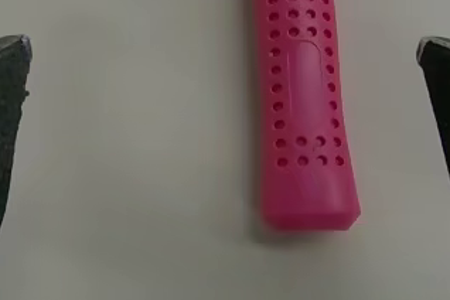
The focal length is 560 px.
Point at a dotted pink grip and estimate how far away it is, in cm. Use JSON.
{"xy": [309, 194], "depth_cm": 12.4}
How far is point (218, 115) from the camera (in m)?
0.143
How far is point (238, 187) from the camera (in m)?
0.136
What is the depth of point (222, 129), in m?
0.141
